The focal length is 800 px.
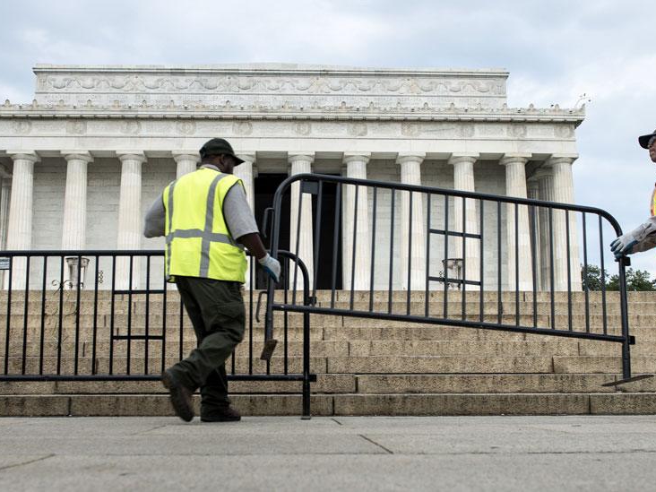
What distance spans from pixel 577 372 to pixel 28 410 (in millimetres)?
5451

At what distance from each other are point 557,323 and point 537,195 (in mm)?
31630

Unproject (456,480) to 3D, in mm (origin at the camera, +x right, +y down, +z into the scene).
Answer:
(474, 865, 2930)

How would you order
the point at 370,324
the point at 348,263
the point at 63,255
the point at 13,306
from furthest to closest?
the point at 348,263 > the point at 13,306 > the point at 370,324 > the point at 63,255

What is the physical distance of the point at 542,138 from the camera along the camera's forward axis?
122 feet

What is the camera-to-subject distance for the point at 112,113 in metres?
36.2

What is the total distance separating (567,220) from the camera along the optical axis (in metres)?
7.57

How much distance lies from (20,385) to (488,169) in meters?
35.0

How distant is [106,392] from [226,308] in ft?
8.29

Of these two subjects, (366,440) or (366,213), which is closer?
(366,440)

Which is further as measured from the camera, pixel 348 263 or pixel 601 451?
pixel 348 263

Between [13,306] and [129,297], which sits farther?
[13,306]

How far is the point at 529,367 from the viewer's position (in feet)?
27.5

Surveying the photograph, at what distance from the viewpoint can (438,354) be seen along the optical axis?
8.99 metres

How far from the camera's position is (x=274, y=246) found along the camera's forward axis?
21.4 ft

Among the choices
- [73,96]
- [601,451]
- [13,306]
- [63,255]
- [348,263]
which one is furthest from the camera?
[73,96]

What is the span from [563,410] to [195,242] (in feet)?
11.6

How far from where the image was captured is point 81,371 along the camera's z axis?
313 inches

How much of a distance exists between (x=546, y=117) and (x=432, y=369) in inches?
1213

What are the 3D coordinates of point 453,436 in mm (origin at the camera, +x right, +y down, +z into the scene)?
(715, 1084, 4516)

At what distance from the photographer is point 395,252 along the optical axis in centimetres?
3552

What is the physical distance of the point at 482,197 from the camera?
280 inches

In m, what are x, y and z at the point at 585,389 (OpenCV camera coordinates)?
(2.50, 1.39, 7.70)
